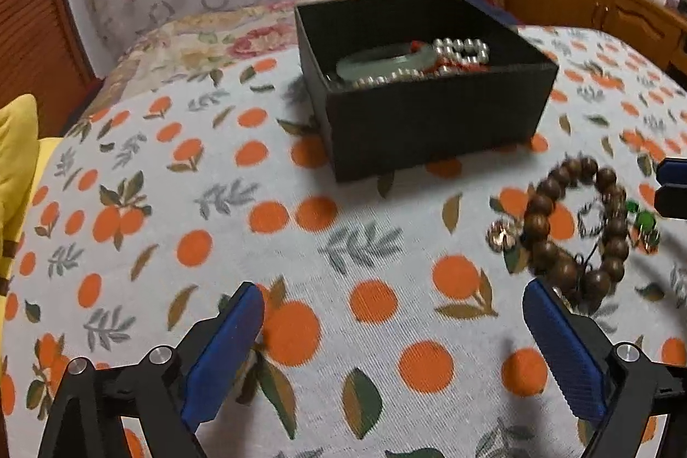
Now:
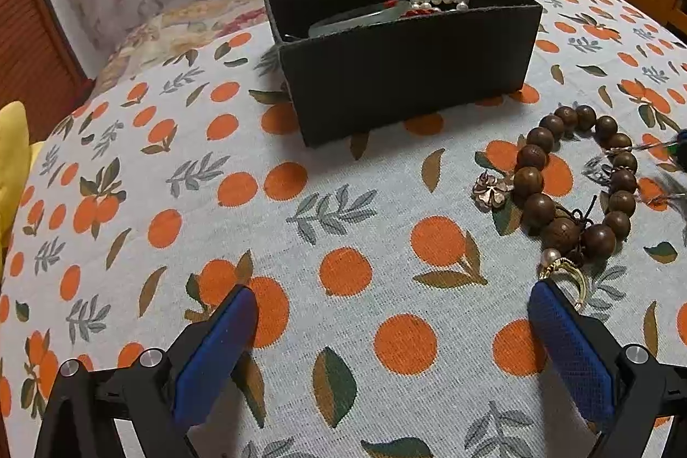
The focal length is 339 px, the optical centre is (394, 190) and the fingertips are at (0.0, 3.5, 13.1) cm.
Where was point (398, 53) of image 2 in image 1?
[431, 106]
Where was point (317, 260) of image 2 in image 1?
[347, 289]
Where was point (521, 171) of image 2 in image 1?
[531, 217]
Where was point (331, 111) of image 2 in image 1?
[364, 152]
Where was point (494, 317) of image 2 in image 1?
[503, 345]
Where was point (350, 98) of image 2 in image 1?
[382, 142]
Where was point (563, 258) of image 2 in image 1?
[564, 296]
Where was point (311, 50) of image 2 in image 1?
[353, 97]
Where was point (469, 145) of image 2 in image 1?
[484, 191]
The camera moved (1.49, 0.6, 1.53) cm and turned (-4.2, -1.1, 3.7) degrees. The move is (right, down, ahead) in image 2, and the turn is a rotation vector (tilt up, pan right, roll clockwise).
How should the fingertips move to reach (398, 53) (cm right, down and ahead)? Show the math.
In image 1: (431, 106)
Lens distortion: small
Without the rotation = (431, 106) rotated by (4.2, 1.1, -3.7) degrees = (432, 76)
Disparity in x = 432 − 398 = 34 px
Pixels from centre = 432 − 394 = 38 px
Depth = (focal length × move right − pixels from centre × move ahead) / disparity = (339 × 1.49 − 38 × 1.53) / 34 = (505.11 − 58.14) / 34 = 446.97 / 34 = 13.1 cm
Right of the camera ≈ 0.1 cm
Down from the camera ≈ -5.6 cm
Offset = (right, down, depth) − fingertips = (0.1, -5.6, 13.1) − (0.0, 3.5, 13.1) = (0.1, -9.1, 0.0) cm
Between the fingers? no
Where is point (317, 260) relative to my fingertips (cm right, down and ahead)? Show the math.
In image 1: (347, 289)
Lens distortion: small
Without the rotation = (347, 289) rotated by (4.2, 1.1, -3.7) degrees = (360, 265)
Disparity in x = 360 − 317 = 43 px
Pixels from centre = 360 − 394 = -34 px
Depth = (focal length × move right − pixels from centre × move ahead) / disparity = (339 × 1.49 − (-34) × 1.53) / 43 = (505.11 − (-52.02)) / 43 = 557.13 / 43 = 13.0 cm
Right of the camera ≈ -3.1 cm
Down from the camera ≈ 2.8 cm
Offset = (right, down, depth) − fingertips = (-3.1, 2.8, 13.0) − (0.0, 3.5, 13.1) = (-3.1, -0.7, -0.1) cm
Between the fingers? maybe
